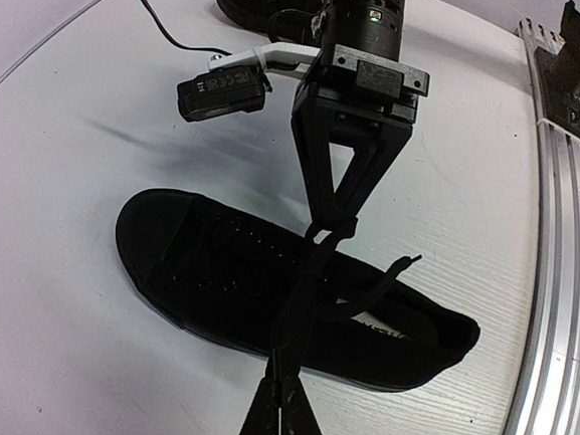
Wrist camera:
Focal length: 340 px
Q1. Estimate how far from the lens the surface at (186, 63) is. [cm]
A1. About 35.9 cm.

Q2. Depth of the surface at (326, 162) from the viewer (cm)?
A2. It's roughly 20.1 cm from the lens.

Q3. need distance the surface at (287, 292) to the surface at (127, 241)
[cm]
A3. 11.5 cm or so.

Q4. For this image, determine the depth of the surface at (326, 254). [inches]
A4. About 8.0 in.

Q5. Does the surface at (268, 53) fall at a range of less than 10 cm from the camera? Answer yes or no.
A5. no

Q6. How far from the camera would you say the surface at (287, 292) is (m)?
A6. Around 0.197 m.

